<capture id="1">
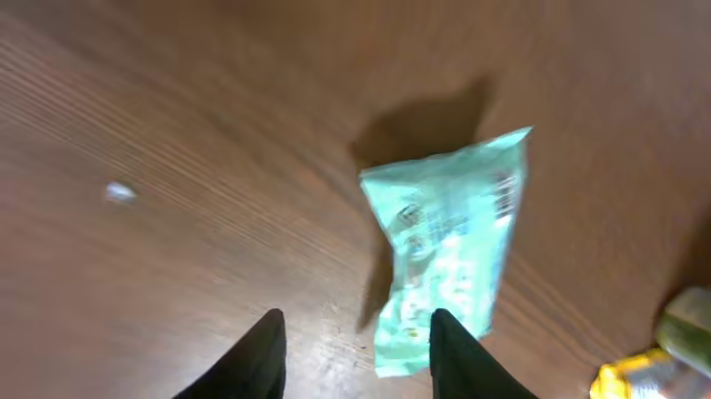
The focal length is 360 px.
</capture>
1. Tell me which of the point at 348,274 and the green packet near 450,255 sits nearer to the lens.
the green packet near 450,255
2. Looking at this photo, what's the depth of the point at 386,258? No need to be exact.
about 20 cm
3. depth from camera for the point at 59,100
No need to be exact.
about 13 cm
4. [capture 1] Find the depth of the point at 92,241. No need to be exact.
about 15 cm
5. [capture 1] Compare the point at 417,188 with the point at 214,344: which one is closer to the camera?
the point at 417,188
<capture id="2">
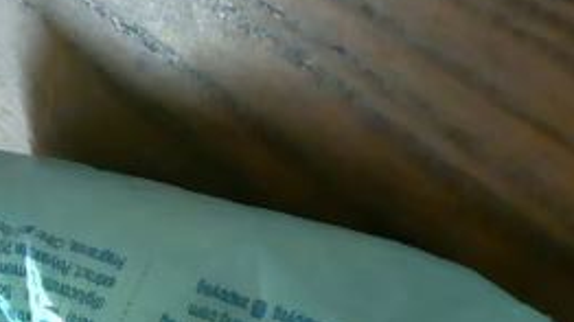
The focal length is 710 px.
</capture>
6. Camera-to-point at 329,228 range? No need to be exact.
about 8 cm
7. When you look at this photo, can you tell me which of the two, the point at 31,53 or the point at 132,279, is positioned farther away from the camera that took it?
the point at 31,53
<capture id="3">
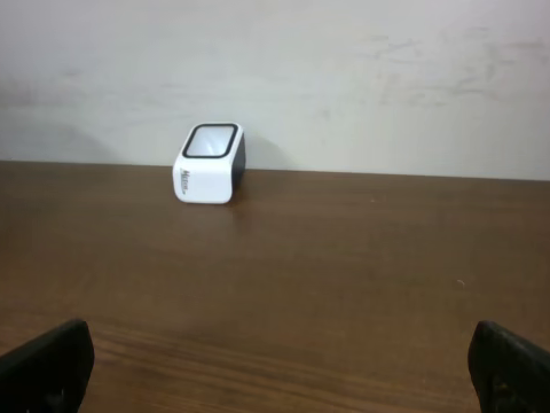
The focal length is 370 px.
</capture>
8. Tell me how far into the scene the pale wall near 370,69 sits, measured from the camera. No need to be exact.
about 54 cm
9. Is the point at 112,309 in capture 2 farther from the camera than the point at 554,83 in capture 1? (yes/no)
no
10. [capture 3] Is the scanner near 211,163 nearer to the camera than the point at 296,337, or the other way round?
the point at 296,337
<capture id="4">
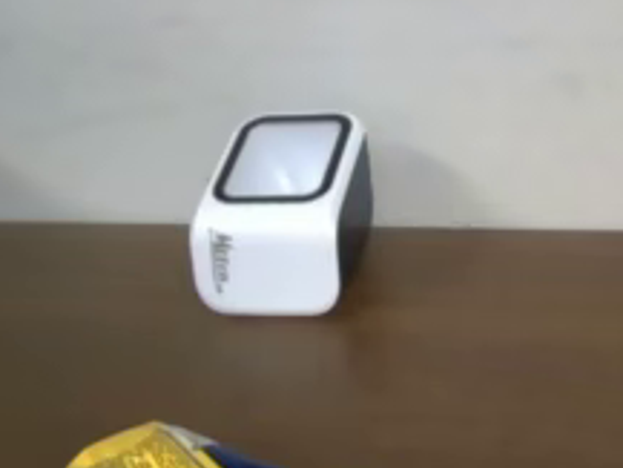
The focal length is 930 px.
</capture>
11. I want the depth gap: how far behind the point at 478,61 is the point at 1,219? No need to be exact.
about 19 cm
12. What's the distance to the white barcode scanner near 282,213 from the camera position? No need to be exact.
about 55 cm
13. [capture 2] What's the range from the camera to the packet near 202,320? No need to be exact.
about 7 cm
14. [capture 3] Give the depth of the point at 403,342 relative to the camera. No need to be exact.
about 31 cm
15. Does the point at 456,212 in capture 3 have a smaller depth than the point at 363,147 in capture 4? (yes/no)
yes
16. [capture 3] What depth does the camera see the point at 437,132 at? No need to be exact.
about 56 cm
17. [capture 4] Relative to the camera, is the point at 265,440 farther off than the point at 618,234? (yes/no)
no
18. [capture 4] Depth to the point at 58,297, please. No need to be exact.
about 64 cm
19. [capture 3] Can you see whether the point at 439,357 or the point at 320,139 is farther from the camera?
the point at 320,139
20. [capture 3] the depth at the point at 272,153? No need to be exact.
about 64 cm
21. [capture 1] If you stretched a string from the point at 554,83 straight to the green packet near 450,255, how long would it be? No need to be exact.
about 12 cm
